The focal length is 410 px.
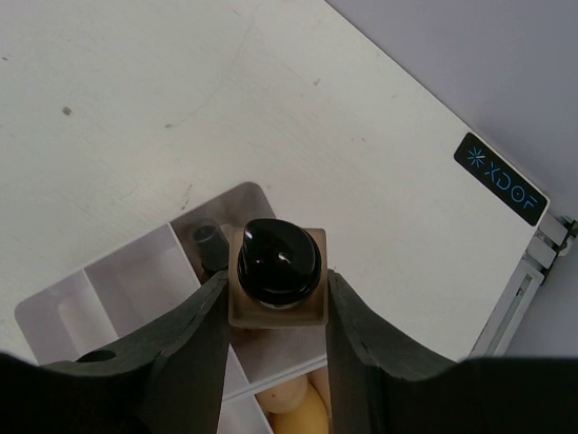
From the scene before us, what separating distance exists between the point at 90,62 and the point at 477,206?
354 millimetres

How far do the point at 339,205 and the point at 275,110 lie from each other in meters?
0.10

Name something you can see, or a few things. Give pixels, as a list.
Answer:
- tray (117,293)

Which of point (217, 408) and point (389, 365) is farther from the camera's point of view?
point (217, 408)

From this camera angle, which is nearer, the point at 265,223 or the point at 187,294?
the point at 265,223

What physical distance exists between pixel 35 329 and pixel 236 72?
0.787 feet

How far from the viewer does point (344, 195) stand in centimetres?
35.6

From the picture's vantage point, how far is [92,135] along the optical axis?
316 mm

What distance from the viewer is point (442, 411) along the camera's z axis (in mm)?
37

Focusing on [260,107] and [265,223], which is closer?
[265,223]

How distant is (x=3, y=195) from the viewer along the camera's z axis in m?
0.30

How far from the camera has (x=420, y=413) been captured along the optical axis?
0.141 feet

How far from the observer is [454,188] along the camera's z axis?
0.38 metres

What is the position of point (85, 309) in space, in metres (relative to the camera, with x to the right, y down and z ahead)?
(-0.146, 0.066, 0.295)

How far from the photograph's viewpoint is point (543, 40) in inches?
11.25

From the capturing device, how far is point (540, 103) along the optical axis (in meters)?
0.33

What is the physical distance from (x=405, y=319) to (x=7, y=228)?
1.045 feet

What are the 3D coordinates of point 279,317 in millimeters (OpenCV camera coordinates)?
(-3, 33, 132)
